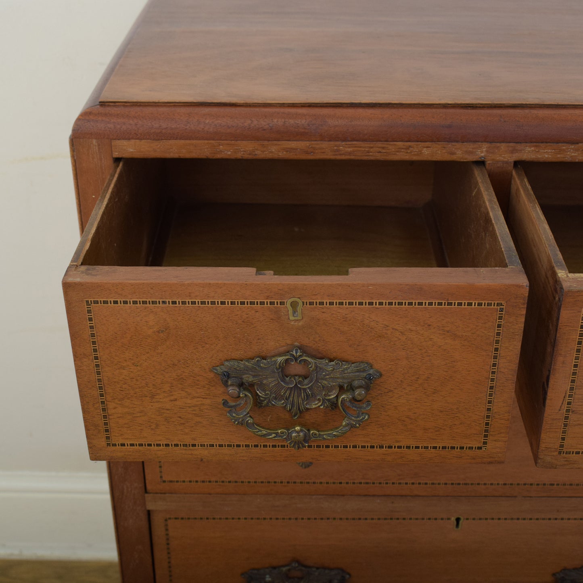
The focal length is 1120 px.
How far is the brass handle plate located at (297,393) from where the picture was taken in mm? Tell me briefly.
1008 mm, roughly.
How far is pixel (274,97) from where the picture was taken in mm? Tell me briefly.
1103 mm, roughly.
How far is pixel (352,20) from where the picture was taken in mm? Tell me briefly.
1324 mm, roughly.
